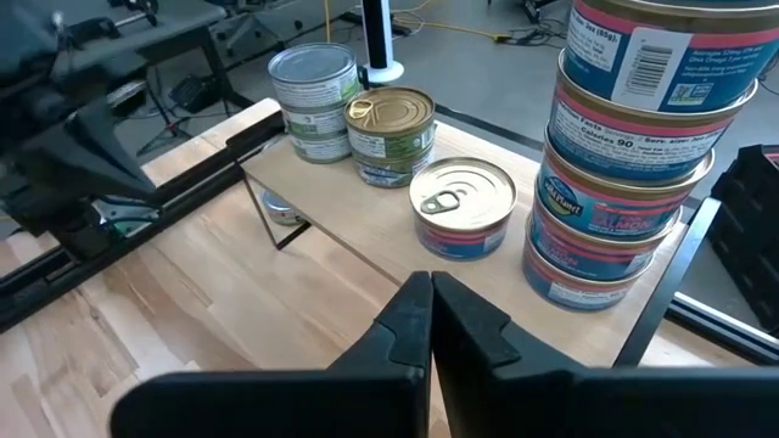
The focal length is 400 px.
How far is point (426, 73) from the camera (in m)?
2.708
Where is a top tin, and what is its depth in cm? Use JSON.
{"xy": [464, 189], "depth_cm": 32.5}
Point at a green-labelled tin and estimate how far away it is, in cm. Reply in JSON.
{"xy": [387, 113], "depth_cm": 36.7}
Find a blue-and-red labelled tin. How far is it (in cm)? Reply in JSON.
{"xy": [621, 211], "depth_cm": 20.5}
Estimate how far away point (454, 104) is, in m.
2.403
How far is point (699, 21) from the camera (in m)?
0.129
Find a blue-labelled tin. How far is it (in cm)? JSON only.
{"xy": [579, 293], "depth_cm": 27.0}
